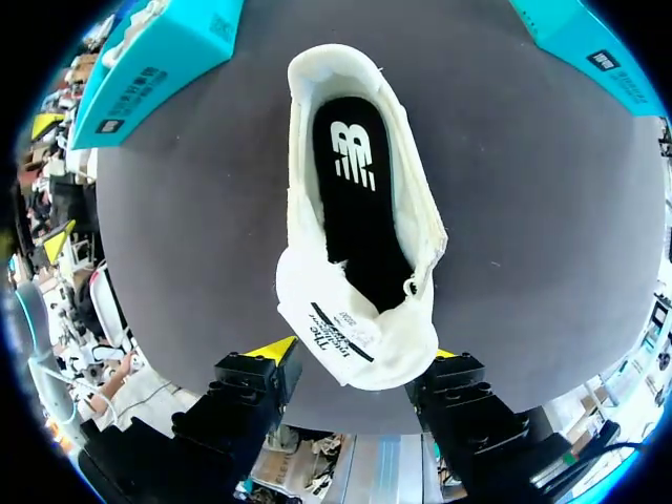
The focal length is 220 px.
Comparing the spot at pixel (190,345) and the spot at pixel (475,234), the smaller distance from the camera belongs to the spot at pixel (475,234).
Looking through the camera, the spot at pixel (279,126) is about 19.2 centimetres away.
Out of the spot at pixel (306,363) and the spot at pixel (471,351), the one further from the camera is the spot at pixel (306,363).
Going straight from the spot at pixel (306,363) to the spot at pixel (180,133) covers 37.9 centimetres.
Looking through the camera, the spot at pixel (180,133) is about 20.4 centimetres away.
Seen from the camera, the spot at pixel (193,174) lies at a depth of 22.1 centimetres.
